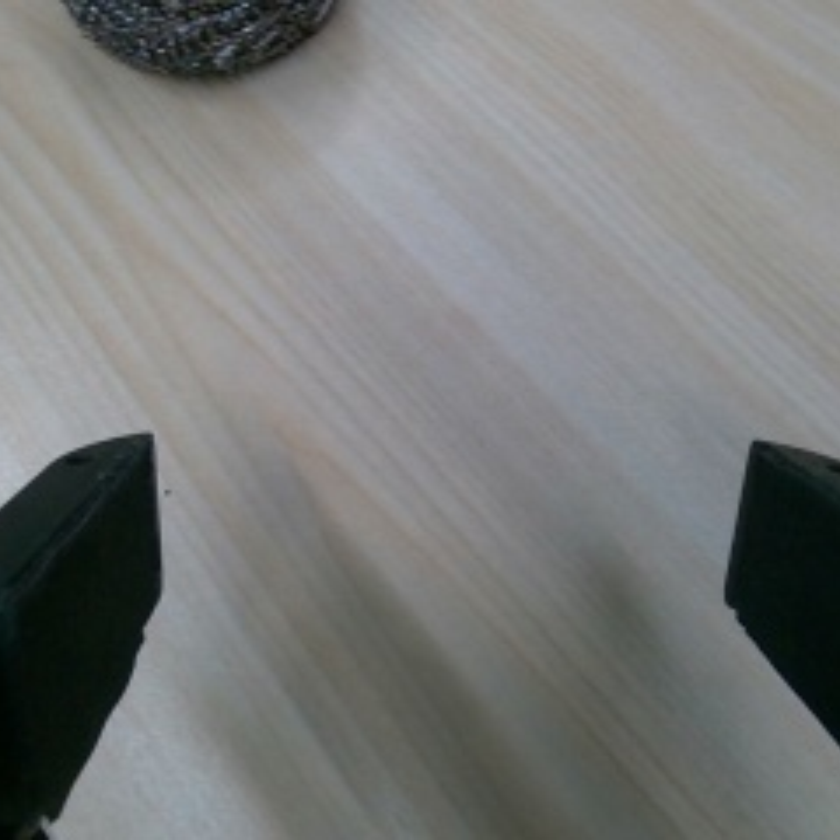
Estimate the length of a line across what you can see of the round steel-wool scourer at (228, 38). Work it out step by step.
Actual size: about 4.3 cm
Endpoints: (89, 38), (306, 38)
Size in the image = 306 - 89 = 217 px
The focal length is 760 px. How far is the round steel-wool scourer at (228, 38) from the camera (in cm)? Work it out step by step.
Distance = focal length * actual size / size in the image = 760 * 4.3 / 217 = 15.1 cm
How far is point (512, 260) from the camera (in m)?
0.141
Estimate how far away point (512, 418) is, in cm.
13.3
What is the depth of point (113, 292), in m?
0.144
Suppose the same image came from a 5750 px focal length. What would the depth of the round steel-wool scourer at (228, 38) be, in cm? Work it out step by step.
Distance = focal length * actual size / size in the image = 5750 * 4.3 / 217 = 113.9 cm
